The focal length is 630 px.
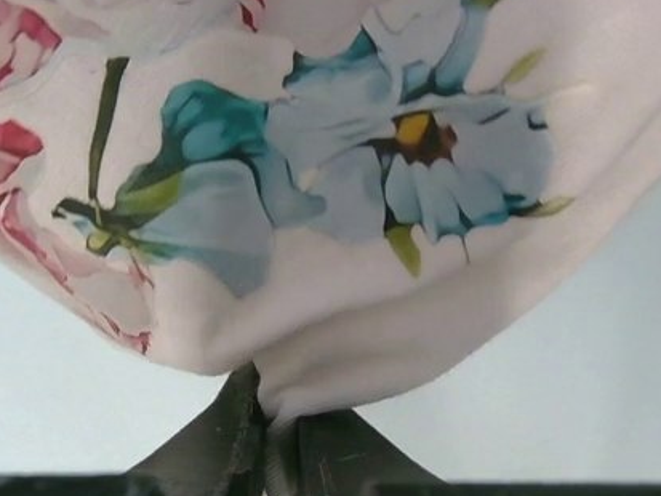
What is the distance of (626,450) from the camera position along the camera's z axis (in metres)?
0.190

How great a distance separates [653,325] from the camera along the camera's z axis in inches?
6.42

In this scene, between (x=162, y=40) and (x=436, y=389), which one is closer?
(x=162, y=40)

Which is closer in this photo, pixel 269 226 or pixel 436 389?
pixel 269 226

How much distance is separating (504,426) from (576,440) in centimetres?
2.1

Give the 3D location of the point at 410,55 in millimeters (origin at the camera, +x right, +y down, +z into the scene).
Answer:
(12, -29, 97)

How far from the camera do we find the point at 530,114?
0.329 ft

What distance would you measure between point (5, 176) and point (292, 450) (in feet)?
0.231

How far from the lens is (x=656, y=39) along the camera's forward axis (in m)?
0.097

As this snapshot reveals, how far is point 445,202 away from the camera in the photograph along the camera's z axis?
0.109m

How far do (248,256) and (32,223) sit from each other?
4.1 centimetres

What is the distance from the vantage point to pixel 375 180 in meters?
0.108

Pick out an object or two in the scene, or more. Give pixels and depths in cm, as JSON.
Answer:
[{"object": "cream-white t-shirt", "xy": [296, 143], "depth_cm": 10.5}]

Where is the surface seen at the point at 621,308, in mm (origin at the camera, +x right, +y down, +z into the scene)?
(73, 15, 162)

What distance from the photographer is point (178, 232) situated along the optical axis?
0.362 ft

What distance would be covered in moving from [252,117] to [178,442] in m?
0.052

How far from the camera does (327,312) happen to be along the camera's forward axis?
11.4cm

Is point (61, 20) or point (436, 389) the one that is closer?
point (61, 20)
